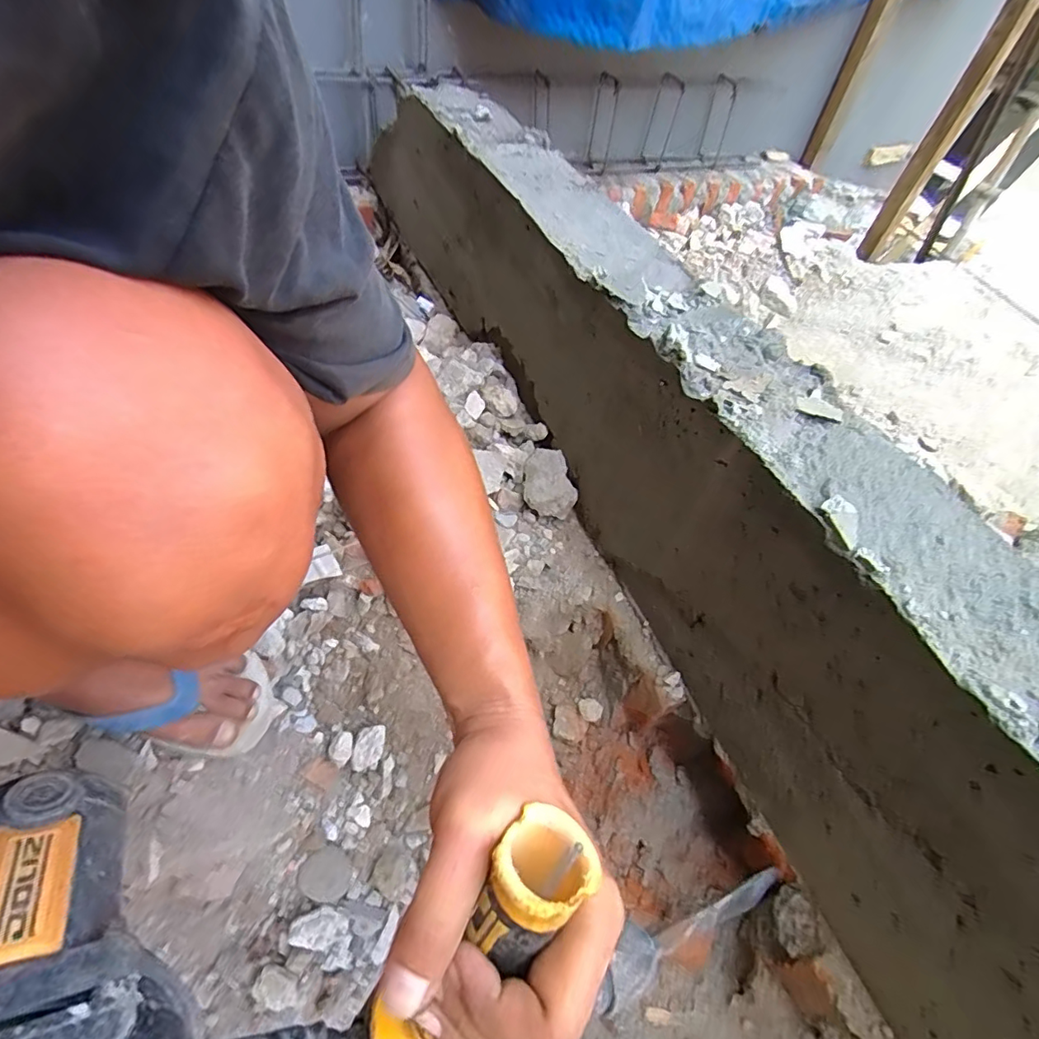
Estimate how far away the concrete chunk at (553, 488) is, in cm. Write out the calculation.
Edge pixels: (550, 448), (550, 518)
Actual size ≈ 8.3 cm
Size in pixels = 518 - 448 = 70 px
Focal length ≈ 530 px
Depth = focal length × actual size / size in pixels = 530 × 8.3 / 70 = 62.8 cm
